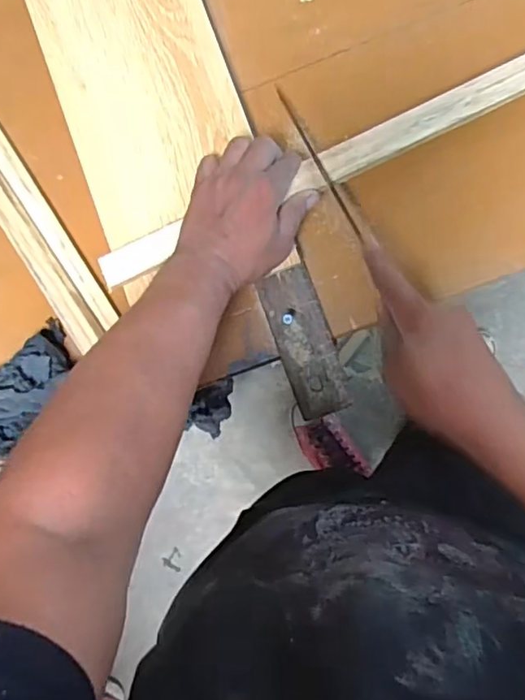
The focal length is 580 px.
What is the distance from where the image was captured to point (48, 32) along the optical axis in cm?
52.3

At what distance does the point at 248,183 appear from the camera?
443mm

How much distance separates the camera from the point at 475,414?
370 millimetres

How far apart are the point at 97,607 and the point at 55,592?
2.1 cm

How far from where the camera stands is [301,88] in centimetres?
53.3

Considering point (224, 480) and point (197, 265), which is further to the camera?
point (224, 480)

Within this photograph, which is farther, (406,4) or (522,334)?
(522,334)

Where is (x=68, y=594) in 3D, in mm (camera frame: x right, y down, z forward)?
(-79, 99, 240)

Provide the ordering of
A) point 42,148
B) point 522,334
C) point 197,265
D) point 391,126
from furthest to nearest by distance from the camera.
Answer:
point 522,334 → point 42,148 → point 391,126 → point 197,265

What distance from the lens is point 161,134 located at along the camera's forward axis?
1.694 ft

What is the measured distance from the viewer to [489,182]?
0.516 meters

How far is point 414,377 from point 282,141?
27.0 centimetres

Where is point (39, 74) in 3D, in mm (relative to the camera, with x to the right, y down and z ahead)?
(-227, -280, 567)

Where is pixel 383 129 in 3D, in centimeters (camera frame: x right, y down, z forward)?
(10.5, -19.2, 49.9)

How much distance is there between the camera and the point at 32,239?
0.537 m

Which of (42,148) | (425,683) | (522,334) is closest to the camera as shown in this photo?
(425,683)

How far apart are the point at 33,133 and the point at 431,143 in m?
0.381

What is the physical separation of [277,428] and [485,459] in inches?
38.35

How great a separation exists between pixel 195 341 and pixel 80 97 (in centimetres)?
29.9

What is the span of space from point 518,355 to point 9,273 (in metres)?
1.077

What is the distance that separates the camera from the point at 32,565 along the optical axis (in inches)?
9.37

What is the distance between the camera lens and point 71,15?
52.2 cm
